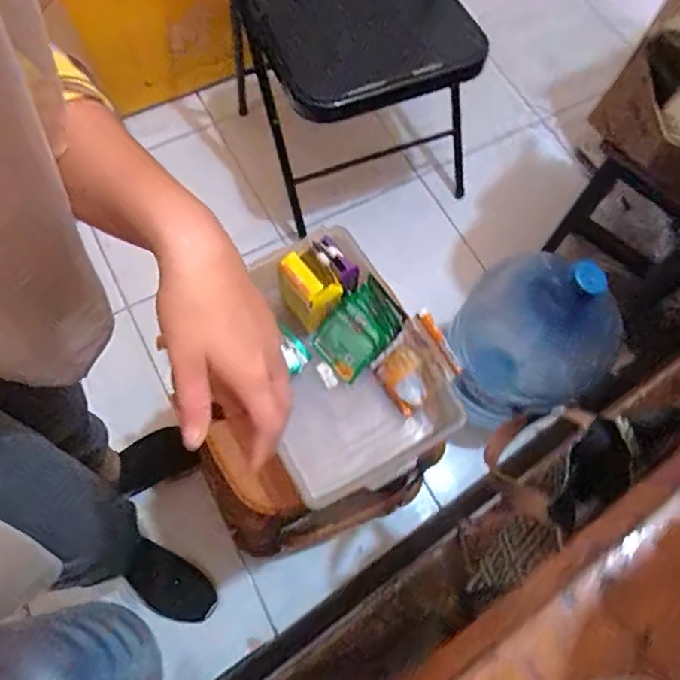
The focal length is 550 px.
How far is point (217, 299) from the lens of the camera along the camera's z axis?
0.306m

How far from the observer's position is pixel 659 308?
1364 millimetres

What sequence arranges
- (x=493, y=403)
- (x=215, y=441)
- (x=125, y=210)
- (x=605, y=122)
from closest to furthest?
(x=125, y=210)
(x=215, y=441)
(x=605, y=122)
(x=493, y=403)

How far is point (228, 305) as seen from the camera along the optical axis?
0.308 meters

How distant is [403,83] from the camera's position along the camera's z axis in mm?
1001

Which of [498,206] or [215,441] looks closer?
[215,441]

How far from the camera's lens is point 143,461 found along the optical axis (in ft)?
3.466

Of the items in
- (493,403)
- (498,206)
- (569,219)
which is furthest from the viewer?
(498,206)

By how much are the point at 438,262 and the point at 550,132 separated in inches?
18.95

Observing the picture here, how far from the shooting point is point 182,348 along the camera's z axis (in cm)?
31.0

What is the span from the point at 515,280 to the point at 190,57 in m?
0.916

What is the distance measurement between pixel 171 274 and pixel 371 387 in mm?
402

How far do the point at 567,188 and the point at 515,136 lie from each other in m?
0.212

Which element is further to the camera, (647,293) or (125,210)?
(647,293)

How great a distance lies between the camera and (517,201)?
5.450ft

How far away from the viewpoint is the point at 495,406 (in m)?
1.037

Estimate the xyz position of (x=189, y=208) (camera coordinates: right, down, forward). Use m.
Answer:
(-0.085, -0.074, 0.310)

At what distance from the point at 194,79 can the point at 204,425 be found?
1215mm

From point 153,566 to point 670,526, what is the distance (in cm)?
99.8

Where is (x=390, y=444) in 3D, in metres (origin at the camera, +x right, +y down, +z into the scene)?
(0.059, 0.122, 0.642)

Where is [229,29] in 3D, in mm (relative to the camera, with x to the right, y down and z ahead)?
(-239, -674, 1189)

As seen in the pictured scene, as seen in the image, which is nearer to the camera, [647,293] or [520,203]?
[647,293]

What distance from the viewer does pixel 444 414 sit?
0.605 m
